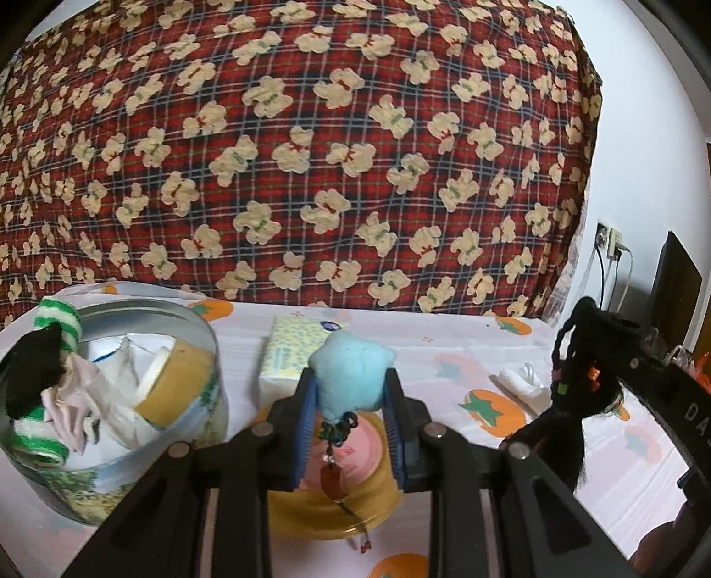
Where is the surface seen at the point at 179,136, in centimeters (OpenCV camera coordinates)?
(-27.8, -25.2, 33.6)

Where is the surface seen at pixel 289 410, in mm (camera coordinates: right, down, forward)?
(-21, 39, 83)

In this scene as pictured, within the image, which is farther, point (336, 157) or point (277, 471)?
point (336, 157)

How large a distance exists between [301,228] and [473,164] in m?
0.33

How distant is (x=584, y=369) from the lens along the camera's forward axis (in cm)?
11.8

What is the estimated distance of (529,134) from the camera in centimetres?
43.1

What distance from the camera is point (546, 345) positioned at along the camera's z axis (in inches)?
18.27

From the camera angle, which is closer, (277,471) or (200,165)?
(277,471)

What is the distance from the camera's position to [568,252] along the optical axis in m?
0.51

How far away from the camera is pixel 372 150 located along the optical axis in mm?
408

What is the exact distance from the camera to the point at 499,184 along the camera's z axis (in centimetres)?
46.8

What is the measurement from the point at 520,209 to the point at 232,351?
0.59 metres

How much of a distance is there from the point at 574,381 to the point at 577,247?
0.57 m

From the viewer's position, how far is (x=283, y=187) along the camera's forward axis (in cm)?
40.9

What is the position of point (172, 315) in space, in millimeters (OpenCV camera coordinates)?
(-219, 29, 283)

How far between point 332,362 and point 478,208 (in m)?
0.48

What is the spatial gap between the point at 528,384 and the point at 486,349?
0.13 m

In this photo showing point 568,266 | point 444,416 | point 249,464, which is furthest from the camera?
point 568,266

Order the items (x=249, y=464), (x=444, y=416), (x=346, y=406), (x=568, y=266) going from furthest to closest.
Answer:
1. (x=568, y=266)
2. (x=444, y=416)
3. (x=346, y=406)
4. (x=249, y=464)

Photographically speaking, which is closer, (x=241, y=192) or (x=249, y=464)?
(x=249, y=464)

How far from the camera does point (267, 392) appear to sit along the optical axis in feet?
0.70

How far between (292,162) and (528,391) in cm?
46.1

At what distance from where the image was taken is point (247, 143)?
0.37m
